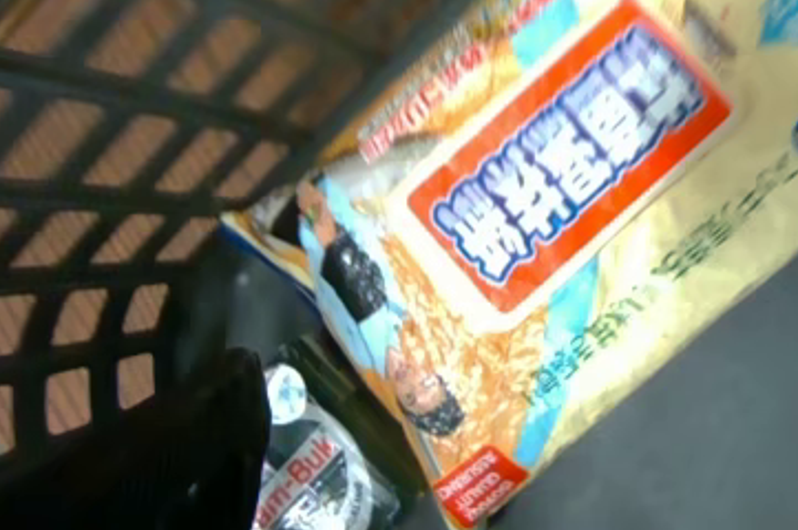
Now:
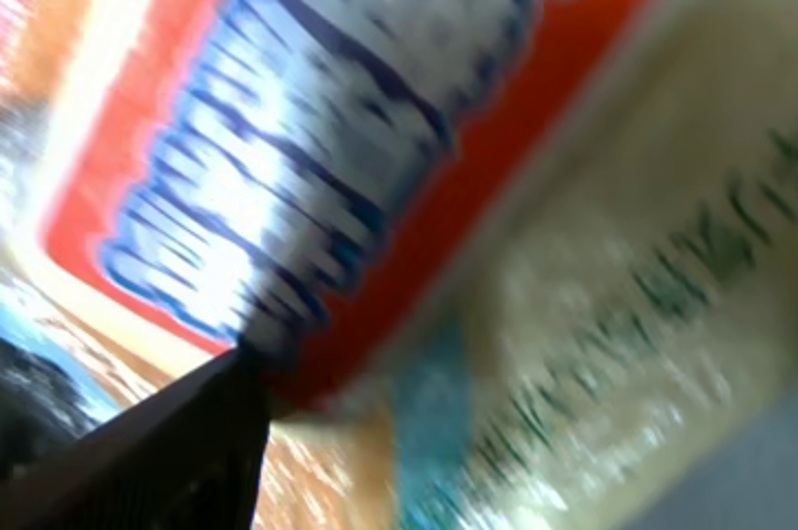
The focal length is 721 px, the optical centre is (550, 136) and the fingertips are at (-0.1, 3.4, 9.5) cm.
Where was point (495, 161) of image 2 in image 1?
[633, 189]
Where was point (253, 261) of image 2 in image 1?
[507, 221]
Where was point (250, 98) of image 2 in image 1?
[540, 148]
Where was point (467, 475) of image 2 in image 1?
[582, 340]
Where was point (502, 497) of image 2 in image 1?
[598, 352]
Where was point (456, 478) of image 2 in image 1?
[570, 336]
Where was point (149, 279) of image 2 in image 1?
[453, 224]
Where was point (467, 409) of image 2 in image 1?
[590, 305]
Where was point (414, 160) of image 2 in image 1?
[600, 184]
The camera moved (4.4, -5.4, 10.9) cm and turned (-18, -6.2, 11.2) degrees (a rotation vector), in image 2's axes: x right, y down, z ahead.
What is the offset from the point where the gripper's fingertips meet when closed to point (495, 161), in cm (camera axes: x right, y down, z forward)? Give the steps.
Same point in image 1: (633, 189)
Lens distortion: small
Corrected for the turn = (633, 189) rotated by (18, 6.2, -11.2) degrees = (704, -67)
Shift in y = -67 - 161 = -228 px
Pixels from centre = -67 - 136 = -203 px
Depth = (focal length × move down - pixels from centre × move ahead) / shift = (721 × (-5.4) - (-203) × 10.9) / (-228) = (-3893.4 - (-2212.7)) / (-228) = -1680.7 / (-228) = 7.4 cm
Right of the camera = (x - centre x) × depth / focal length = (495 - 550) × 7.4 / 721 = -0.6 cm
Down from the camera = (y - centre y) × depth / focal length = (161 - 136) × 7.4 / 721 = 0.3 cm
From the fingertips = (right, down, depth) - fingertips = (-0.6, 0.3, 7.4) - (-0.1, 3.4, 9.5) = (-0.5, -3.1, -2.1) cm
Would the fingertips close on that exact spot? no
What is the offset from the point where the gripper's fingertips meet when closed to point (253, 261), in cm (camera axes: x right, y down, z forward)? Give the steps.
Same point in image 1: (507, 221)
Lens distortion: small
Corrected for the turn = (507, 221) rotated by (18, 6.2, -11.2) degrees = (580, -7)
Shift in x = 580 - 253 = 327 px
Pixels from centre = 580 - 550 = 30 px
Depth = (focal length × move right - pixels from centre × move ahead) / shift = (721 × 4.4 - 30 × 10.9) / 327 = (3172.4 - 327) / 327 = 2845.4 / 327 = 8.7 cm
Right of the camera = (x - centre x) × depth / focal length = (253 - 550) × 8.7 / 721 = -3.6 cm
Down from the camera = (y - centre y) × depth / focal length = (261 - 136) × 8.7 / 721 = 1.5 cm
From the fingertips = (right, down, depth) - fingertips = (-3.6, 1.5, 8.7) - (-0.1, 3.4, 9.5) = (-3.5, -1.9, -0.8) cm
Would the fingertips close on that exact spot? no
